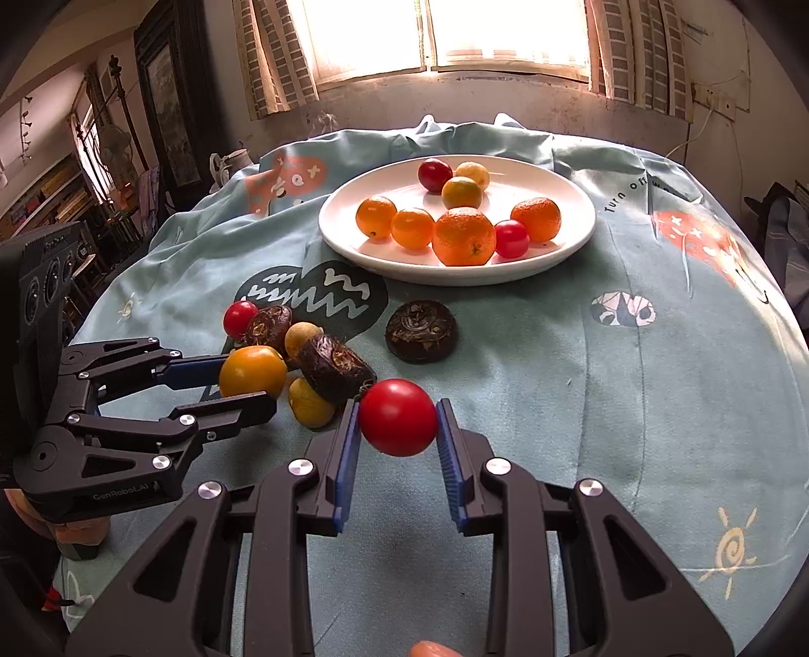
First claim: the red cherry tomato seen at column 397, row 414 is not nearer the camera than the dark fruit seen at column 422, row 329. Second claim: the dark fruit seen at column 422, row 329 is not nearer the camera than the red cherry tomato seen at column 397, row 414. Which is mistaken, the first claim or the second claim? the first claim
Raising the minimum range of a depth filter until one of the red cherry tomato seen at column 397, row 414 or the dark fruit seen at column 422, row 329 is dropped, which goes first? the red cherry tomato
